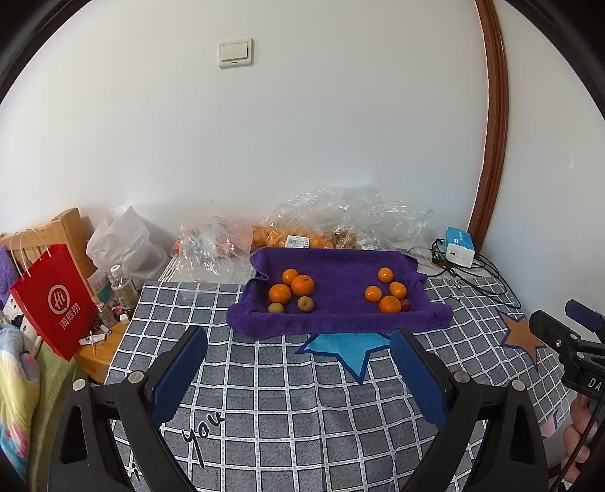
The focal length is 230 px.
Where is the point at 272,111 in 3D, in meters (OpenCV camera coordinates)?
(-0.066, -0.376, 0.490)

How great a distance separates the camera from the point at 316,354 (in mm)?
335

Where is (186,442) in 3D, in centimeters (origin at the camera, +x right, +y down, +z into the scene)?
(-13.9, 22.2, 19.8)

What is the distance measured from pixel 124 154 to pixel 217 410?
715 millimetres

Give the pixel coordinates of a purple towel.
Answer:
(337, 314)

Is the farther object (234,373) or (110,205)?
(110,205)

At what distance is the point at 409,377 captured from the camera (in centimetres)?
8.5

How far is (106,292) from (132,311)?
0.23 meters

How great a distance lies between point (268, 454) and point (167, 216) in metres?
0.67

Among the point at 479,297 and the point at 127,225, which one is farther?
the point at 127,225

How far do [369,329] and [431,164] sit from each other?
52.8 cm

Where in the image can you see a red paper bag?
(55,302)

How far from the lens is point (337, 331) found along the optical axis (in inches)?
14.34

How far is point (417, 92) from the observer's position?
45.2 centimetres

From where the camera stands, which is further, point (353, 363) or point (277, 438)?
point (353, 363)

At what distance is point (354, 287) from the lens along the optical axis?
463 mm

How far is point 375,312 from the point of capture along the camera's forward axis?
405mm

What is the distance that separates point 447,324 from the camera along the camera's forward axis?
0.37m

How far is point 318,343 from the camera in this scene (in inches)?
13.91
